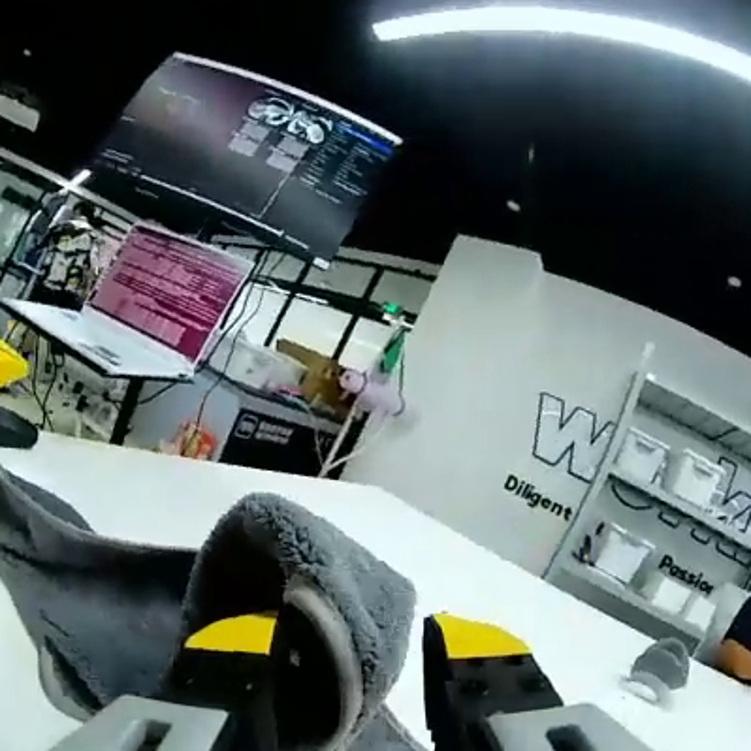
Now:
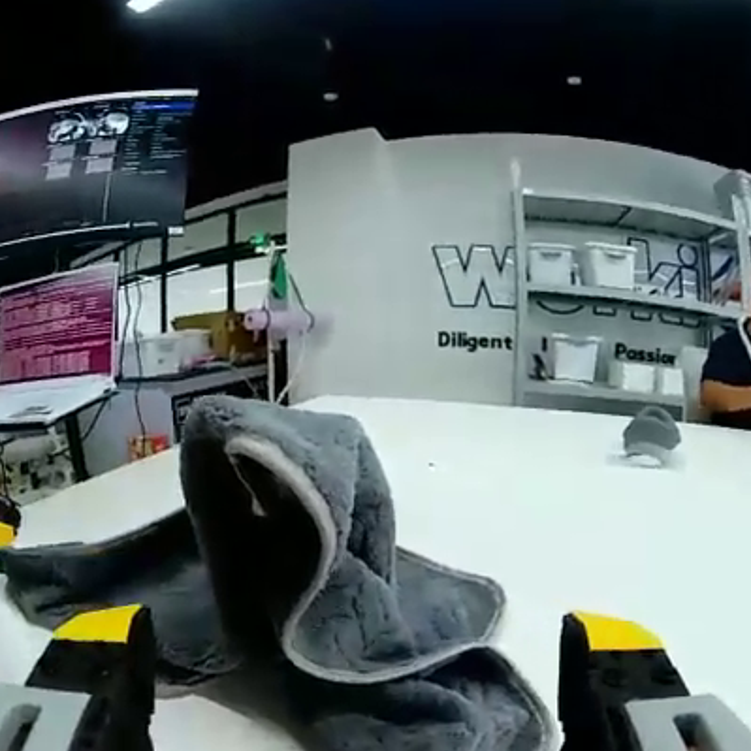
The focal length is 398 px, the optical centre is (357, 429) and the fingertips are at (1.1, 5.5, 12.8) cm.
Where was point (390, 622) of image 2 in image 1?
out of view
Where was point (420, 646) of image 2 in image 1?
out of view
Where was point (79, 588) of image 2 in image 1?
[43, 556]
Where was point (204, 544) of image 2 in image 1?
[191, 604]
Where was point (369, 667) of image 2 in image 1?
out of view
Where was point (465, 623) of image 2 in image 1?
out of view
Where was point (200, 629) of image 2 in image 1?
[134, 675]
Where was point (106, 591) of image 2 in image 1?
[66, 577]
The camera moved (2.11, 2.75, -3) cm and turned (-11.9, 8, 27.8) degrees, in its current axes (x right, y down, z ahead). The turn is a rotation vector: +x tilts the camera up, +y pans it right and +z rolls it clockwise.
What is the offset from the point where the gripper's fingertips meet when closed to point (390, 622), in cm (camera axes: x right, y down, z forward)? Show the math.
Match in image 1: out of view, so can't triangulate
Depth ≈ 19.6 cm
Right of the camera ≈ 1.8 cm
Down from the camera ≈ 10.4 cm
Offset = (right, down, depth) − fingertips = (1.8, 10.4, 19.6) − (1.1, 5.5, 12.8) = (0.7, 4.9, 6.8) cm
Would closing now pinch that exact spot? no
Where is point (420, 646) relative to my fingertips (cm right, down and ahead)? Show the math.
Match in image 1: out of view, so can't triangulate
Depth ≈ 22.2 cm
Right of the camera ≈ 4.0 cm
Down from the camera ≈ 13.7 cm
Offset = (right, down, depth) − fingertips = (4.0, 13.7, 22.2) − (1.1, 5.5, 12.8) = (2.9, 8.2, 9.4) cm
Would closing now pinch that exact spot? no
